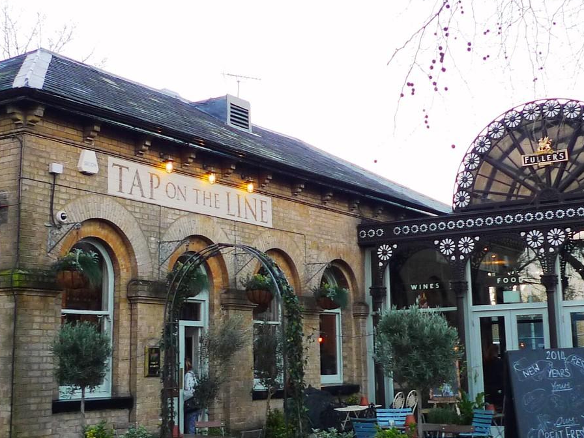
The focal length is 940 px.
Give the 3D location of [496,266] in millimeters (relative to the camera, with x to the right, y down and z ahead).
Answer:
(4031, 920, 18549)

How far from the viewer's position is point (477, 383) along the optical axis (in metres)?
17.9

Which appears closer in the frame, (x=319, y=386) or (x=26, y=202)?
(x=26, y=202)

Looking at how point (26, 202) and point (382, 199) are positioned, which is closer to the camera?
point (26, 202)

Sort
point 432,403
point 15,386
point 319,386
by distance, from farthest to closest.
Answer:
point 319,386 > point 432,403 > point 15,386

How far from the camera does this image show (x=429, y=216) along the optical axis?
18.5 m

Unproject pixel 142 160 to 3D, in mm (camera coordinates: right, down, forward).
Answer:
(-2179, -854, 13648)

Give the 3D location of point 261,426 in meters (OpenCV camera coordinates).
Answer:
(-0.50, 3.34, 15.38)

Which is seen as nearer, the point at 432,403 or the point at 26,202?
the point at 26,202

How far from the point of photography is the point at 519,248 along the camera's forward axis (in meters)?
18.3

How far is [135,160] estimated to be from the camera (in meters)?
13.5

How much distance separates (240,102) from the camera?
19.5 metres

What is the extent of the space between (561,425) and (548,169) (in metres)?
9.87

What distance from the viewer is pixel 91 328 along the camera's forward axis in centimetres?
1135

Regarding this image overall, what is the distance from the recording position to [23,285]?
1144 cm

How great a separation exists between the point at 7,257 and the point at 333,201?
25.8 feet

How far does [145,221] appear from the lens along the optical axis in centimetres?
1358

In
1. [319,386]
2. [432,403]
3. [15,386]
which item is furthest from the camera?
[319,386]

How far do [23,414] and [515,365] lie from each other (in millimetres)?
5962

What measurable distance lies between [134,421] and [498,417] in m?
6.09

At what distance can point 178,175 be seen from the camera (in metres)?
14.4

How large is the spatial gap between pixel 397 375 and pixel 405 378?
0.10 metres

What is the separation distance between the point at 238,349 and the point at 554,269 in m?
6.11
